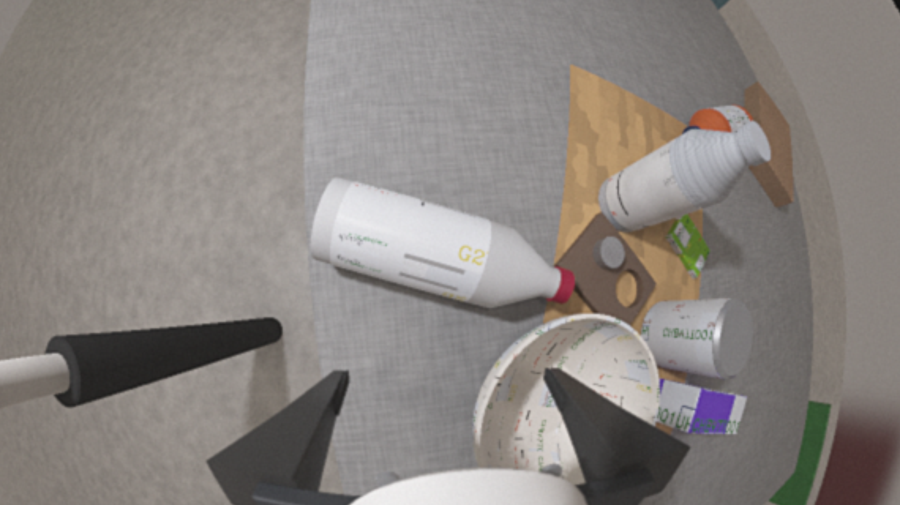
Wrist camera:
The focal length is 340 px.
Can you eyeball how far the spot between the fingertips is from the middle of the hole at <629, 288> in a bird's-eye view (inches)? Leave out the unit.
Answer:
8.7
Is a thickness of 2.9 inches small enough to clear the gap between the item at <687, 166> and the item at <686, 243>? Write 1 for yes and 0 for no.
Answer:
0
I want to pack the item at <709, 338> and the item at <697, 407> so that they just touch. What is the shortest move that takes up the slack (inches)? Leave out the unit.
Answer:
0.5
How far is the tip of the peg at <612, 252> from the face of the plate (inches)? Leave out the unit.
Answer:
0.5
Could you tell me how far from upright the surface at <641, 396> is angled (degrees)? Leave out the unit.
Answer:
14
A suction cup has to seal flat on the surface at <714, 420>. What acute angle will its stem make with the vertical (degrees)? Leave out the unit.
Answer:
0
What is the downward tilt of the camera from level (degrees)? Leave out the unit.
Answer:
77
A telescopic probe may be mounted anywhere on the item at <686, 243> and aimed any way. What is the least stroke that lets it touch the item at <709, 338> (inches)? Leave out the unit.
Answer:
2.0
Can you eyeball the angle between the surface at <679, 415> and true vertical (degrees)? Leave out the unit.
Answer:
0
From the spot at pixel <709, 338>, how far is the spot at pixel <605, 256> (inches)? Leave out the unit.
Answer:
5.0
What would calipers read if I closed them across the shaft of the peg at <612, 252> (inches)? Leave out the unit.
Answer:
1.2
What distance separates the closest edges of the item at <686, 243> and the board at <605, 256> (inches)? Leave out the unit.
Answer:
2.4
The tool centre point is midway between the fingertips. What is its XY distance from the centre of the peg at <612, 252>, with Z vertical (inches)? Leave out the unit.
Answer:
7.8
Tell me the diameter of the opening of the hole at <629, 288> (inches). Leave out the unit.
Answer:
1.6
